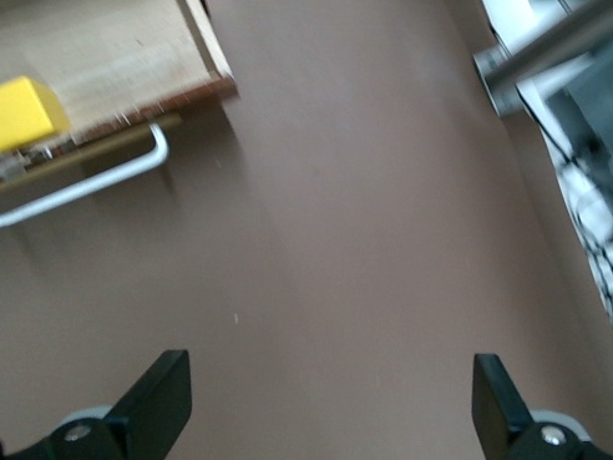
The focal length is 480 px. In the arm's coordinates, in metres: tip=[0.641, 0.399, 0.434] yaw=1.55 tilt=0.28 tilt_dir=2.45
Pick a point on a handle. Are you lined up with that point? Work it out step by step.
Handle: pixel (150, 160)
Going straight down, the gripper lands at: (294, 273)
Error right in the image ≈ -0.148 m
Error up in the image ≈ 0.123 m
Image right, in the arm's axes = (cos(yaw), sin(yaw)) = (cos(1.55), sin(1.55)) = (0.021, 1.000)
Image up, in the arm's axes = (-sin(yaw), cos(yaw)) = (-1.000, 0.021)
Move = error right * image right + error up * image up = -0.148 * (0.021, 1.000) + 0.123 * (-1.000, 0.021) = (-0.126, -0.145) m
New position = tip + move = (0.641, 0.399) + (-0.126, -0.145) = (0.515, 0.254) m
Distance to move = sqrt((-0.126)^2 + (-0.145)^2) = 0.192 m
Lined up (within 0.02 m)? 0.192 >= 0.02, so no
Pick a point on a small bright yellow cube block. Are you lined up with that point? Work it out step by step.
Small bright yellow cube block: pixel (18, 112)
Going straight down, the gripper lands at: (294, 273)
Error right in the image ≈ -0.234 m
Error up in the image ≈ 0.149 m
Image right, in the arm's axes = (cos(yaw), sin(yaw)) = (cos(1.55), sin(1.55)) = (0.021, 1.000)
Image up, in the arm's axes = (-sin(yaw), cos(yaw)) = (-1.000, 0.021)
Move = error right * image right + error up * image up = -0.234 * (0.021, 1.000) + 0.149 * (-1.000, 0.021) = (-0.154, -0.231) m
New position = tip + move = (0.641, 0.399) + (-0.154, -0.231) = (0.487, 0.168) m
Distance to move = sqrt((-0.154)^2 + (-0.231)^2) = 0.278 m
Lined up (within 0.02 m)? 0.278 >= 0.02, so no
